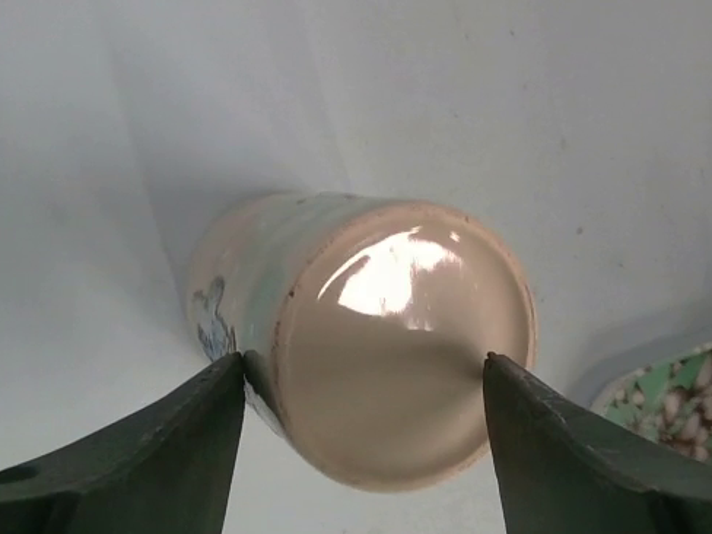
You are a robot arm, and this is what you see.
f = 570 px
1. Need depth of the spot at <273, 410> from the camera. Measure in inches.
Around 5.3in.
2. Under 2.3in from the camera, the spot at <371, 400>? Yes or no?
No.
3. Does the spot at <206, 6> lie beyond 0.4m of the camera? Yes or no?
No.
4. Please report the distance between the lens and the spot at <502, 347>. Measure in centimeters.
Estimated at 15.0cm.
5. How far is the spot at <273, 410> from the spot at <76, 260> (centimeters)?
Best guess: 14.4cm.
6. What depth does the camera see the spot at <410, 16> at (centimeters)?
Maybe 28.1cm.
